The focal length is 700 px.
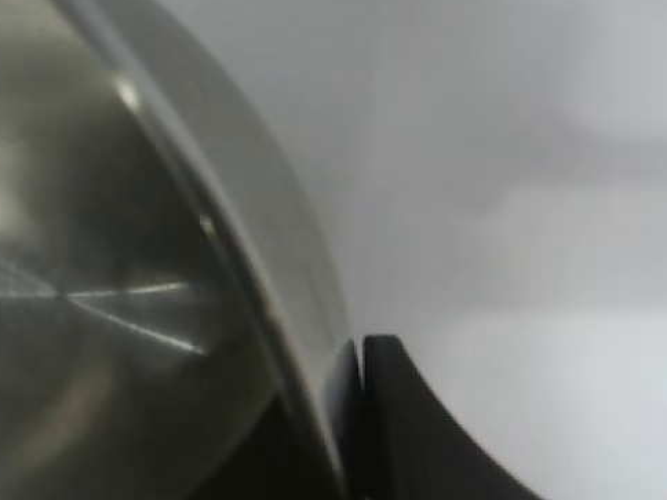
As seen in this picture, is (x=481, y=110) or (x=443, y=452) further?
(x=481, y=110)

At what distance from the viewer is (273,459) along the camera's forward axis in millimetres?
83

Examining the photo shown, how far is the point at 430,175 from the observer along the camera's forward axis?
0.543ft

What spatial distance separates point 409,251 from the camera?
172 mm

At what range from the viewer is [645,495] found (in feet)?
0.530

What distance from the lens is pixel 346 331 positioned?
183mm

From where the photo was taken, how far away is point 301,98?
17.5 cm

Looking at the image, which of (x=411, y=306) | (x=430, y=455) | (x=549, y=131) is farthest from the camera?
(x=411, y=306)

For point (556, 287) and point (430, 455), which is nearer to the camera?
point (430, 455)

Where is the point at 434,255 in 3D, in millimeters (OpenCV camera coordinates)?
(24, 1, 170)

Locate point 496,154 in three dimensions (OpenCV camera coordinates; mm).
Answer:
(37, -21, 158)

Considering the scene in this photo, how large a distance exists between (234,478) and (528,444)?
0.110 metres

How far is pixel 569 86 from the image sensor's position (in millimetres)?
148

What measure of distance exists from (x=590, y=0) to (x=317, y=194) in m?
0.077

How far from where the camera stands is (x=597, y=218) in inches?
5.99

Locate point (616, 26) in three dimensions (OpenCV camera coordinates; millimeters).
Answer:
(57, -45, 142)

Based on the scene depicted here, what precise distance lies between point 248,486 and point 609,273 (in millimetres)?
105

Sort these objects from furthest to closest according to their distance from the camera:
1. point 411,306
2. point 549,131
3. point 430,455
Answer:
point 411,306 → point 549,131 → point 430,455

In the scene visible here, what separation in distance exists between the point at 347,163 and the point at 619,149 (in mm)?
62

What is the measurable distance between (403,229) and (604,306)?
48 millimetres

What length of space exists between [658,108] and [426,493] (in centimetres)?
10.3

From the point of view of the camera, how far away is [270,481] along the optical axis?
78 mm
